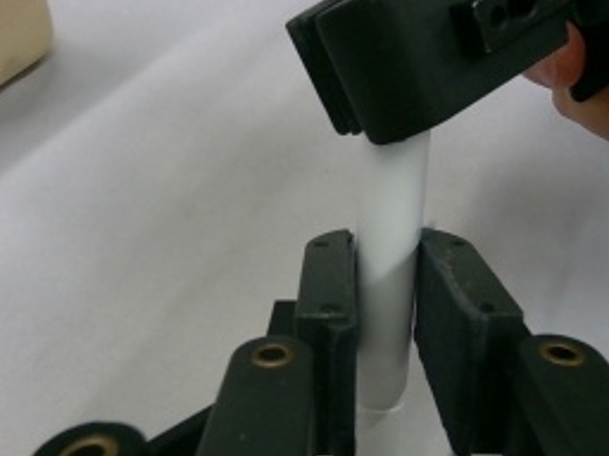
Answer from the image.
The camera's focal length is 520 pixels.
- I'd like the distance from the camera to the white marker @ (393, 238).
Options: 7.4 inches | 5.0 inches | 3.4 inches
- 3.4 inches
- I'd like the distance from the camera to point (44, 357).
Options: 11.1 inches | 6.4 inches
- 6.4 inches
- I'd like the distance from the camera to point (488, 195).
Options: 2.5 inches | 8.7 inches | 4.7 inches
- 8.7 inches
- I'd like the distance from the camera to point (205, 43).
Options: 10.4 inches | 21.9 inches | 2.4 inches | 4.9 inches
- 10.4 inches
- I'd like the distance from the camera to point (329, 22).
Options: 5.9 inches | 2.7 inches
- 2.7 inches
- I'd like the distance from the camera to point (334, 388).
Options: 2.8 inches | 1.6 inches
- 2.8 inches
